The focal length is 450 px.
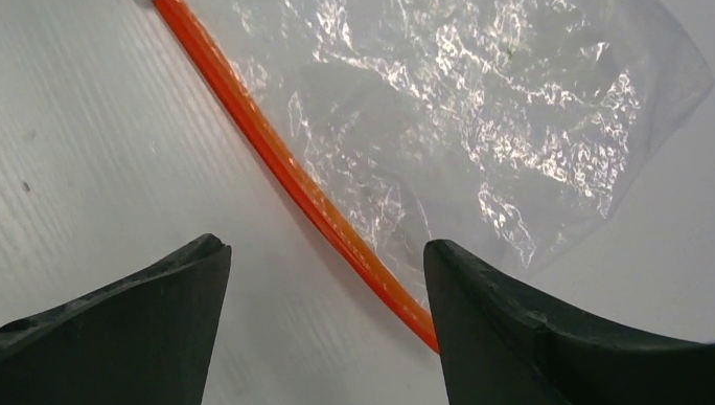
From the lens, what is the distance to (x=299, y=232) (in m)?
0.246

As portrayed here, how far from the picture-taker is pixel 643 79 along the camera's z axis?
13.69 inches

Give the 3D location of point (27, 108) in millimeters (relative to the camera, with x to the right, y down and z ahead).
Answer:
(-146, -42, 189)

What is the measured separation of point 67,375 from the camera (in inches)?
2.34

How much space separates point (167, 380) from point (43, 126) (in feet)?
0.515

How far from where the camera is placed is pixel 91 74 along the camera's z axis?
19.8 cm

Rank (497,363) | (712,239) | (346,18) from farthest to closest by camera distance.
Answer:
(712,239), (346,18), (497,363)

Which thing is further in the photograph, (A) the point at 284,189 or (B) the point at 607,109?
(B) the point at 607,109

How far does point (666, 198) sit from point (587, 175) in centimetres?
8.9

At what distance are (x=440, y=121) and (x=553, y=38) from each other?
0.354 ft

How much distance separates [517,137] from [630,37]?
131mm

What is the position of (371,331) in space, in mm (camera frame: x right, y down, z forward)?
(8, 76, 269)

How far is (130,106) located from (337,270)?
137 mm

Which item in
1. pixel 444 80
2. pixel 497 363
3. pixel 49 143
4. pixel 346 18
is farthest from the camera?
pixel 444 80

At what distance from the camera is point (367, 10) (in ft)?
0.825

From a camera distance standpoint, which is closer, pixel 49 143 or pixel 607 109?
pixel 49 143

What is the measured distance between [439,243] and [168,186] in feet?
0.468

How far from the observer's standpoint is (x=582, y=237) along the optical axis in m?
0.334

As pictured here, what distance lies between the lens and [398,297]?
0.255 meters

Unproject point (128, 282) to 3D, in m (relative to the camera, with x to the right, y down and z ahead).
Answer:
(-0.053, 0.018, 0.101)

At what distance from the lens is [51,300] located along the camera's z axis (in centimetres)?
19.9

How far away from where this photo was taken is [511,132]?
300 millimetres

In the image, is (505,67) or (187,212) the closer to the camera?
(187,212)
